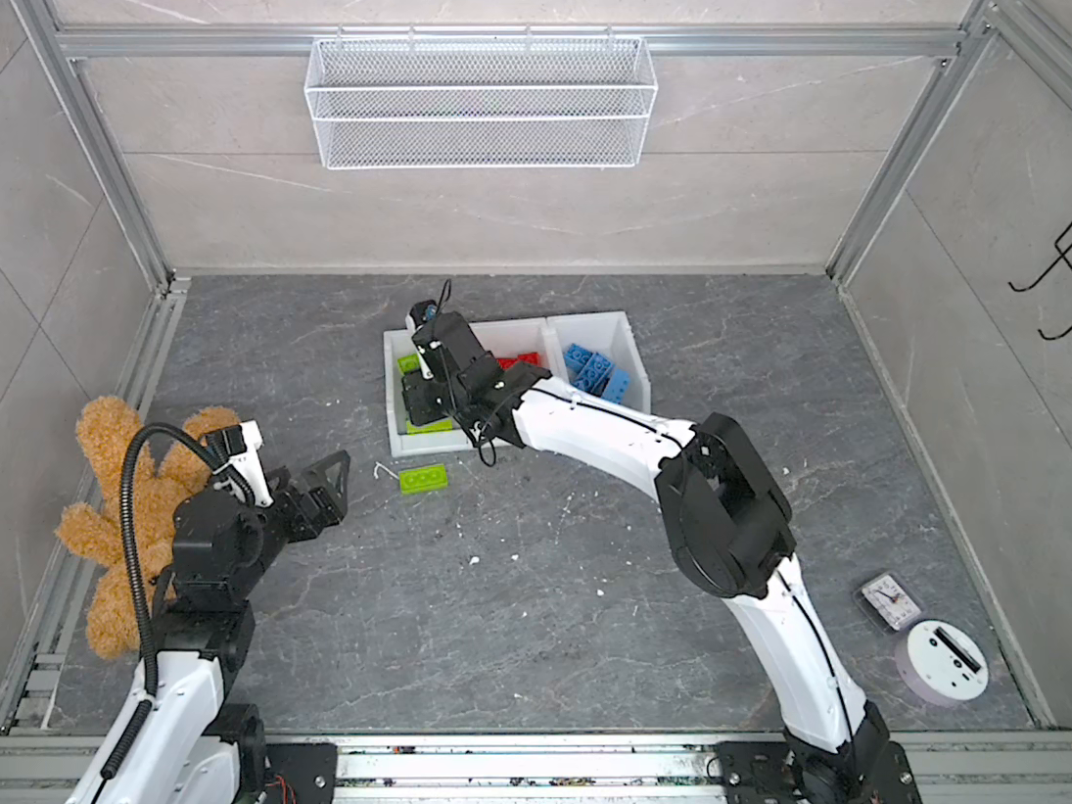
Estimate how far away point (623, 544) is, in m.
0.924
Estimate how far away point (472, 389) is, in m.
0.763
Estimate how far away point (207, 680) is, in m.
0.574
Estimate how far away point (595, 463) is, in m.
0.659
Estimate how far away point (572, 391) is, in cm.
69.5
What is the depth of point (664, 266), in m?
1.277
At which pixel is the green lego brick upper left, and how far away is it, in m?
(436, 477), 0.978 m
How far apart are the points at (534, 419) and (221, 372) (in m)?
0.609
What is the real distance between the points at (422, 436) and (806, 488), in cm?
53.2
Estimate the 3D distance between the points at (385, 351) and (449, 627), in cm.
38.1
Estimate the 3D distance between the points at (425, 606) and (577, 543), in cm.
21.0
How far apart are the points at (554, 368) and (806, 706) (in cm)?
50.0
